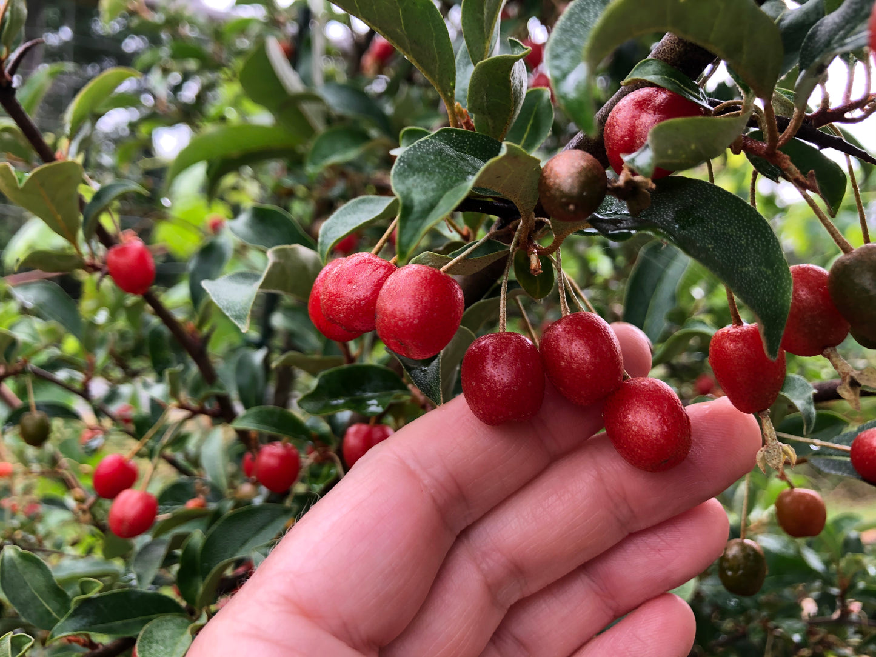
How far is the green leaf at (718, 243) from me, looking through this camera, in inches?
roughly 5.9 inches
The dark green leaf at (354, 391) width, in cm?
roughly 1.5 centimeters
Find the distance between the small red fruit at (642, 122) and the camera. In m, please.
roughly 0.152 meters
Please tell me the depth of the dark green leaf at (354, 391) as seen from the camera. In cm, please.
roughly 23.7 centimeters
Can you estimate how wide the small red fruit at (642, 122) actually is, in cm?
roughly 1.8 centimeters
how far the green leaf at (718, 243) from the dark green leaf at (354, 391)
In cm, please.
roughly 12.3 centimeters
